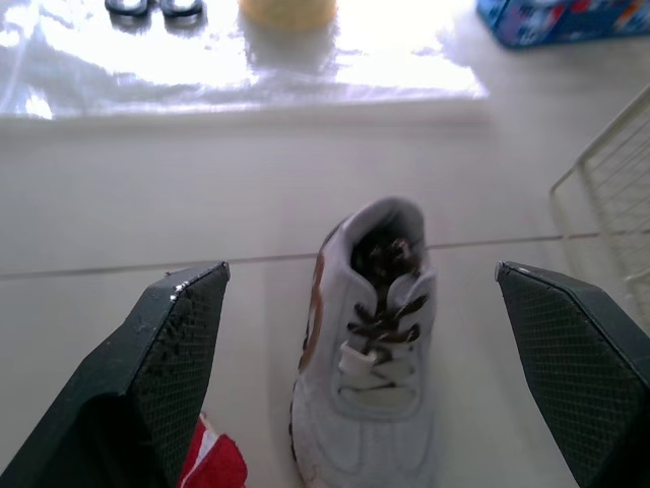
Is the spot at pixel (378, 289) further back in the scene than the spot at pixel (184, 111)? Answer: no
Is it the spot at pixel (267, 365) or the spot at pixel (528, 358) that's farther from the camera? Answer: spot at pixel (267, 365)
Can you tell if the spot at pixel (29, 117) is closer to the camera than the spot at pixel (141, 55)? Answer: yes
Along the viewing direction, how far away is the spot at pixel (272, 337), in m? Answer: 0.245
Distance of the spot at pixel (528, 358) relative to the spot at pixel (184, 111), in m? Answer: 0.318
